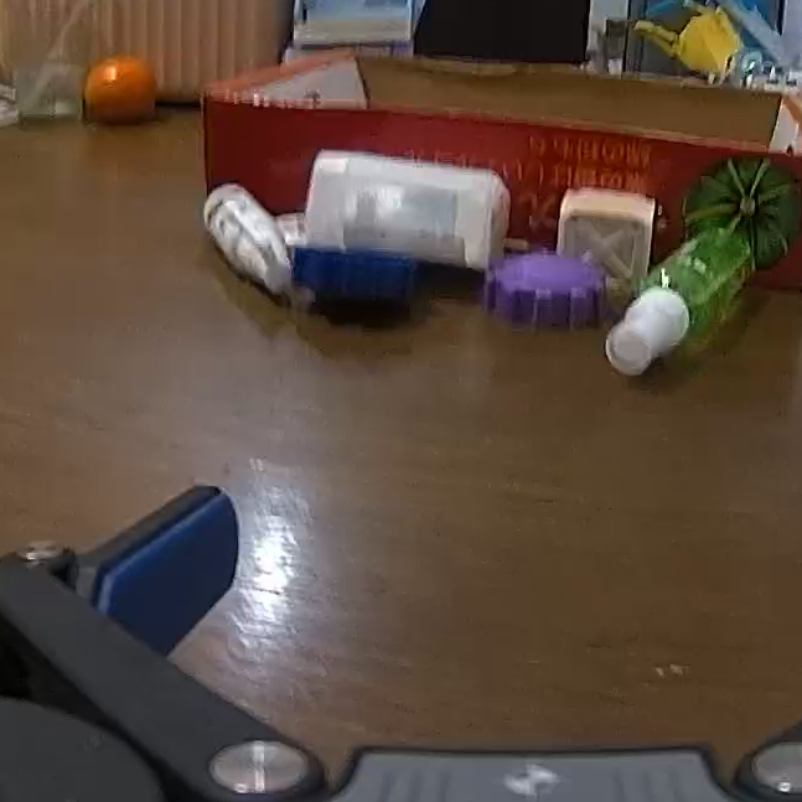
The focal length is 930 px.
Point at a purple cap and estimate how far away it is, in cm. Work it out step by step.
Location: (548, 288)
Edge pixels: (485, 289), (606, 289)
Size in the image = 606 - 485 = 121 px
Actual size ≈ 5.1 cm
Distance = focal length · actual size / size in the image = 930 · 5.1 / 121 = 39.2 cm
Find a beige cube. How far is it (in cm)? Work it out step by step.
Location: (608, 232)
Edge pixels: (557, 233), (651, 245)
Size in the image = √((651 - 557)² + (245 - 233)²) = 95 px
Actual size ≈ 4.3 cm
Distance = focal length · actual size / size in the image = 930 · 4.3 / 95 = 42.1 cm
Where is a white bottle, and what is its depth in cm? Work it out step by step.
Location: (405, 207)
Edge pixels: (307, 194), (506, 224)
Size in the image = √((506 - 307)² + (224 - 194)²) = 201 px
Actual size ≈ 8.9 cm
Distance = focal length · actual size / size in the image = 930 · 8.9 / 201 = 41.2 cm
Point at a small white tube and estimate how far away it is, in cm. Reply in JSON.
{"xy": [248, 229], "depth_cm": 39.9}
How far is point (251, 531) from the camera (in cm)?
23.7
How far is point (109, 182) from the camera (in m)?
0.555
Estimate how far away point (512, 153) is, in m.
0.445
